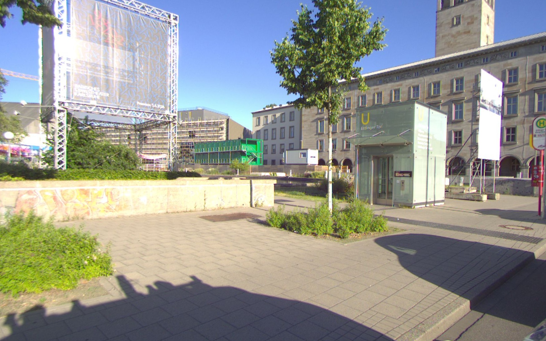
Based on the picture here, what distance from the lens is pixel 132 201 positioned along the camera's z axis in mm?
8764

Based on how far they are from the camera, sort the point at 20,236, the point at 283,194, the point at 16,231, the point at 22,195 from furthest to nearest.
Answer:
1. the point at 283,194
2. the point at 22,195
3. the point at 16,231
4. the point at 20,236

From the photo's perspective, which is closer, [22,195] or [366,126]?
[22,195]

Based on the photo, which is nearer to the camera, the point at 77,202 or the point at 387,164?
the point at 77,202

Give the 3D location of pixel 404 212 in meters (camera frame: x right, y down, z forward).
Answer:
(4.54, 1.39, 11.34)

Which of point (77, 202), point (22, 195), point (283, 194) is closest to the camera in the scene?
point (22, 195)

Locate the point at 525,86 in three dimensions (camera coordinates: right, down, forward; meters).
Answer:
(35.76, -11.45, 46.94)

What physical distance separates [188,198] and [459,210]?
32.6 feet

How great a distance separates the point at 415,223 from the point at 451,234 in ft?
4.79

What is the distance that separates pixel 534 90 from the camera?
46111mm

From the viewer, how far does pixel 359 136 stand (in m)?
14.1

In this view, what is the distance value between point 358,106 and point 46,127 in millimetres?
15915

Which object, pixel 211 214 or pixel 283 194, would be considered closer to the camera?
pixel 211 214

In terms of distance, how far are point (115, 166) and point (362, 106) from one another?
37.9 ft

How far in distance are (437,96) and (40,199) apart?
197 ft

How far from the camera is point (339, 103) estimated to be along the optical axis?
321 inches

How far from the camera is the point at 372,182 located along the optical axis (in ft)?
48.1

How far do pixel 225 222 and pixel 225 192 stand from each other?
2.82 metres

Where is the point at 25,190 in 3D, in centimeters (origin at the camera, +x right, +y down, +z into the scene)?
(-546, 43, 721)

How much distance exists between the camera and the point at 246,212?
9.74 m

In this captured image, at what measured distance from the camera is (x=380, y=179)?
15372 millimetres

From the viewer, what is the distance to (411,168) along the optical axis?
44.0 ft

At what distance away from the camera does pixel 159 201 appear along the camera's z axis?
926 cm
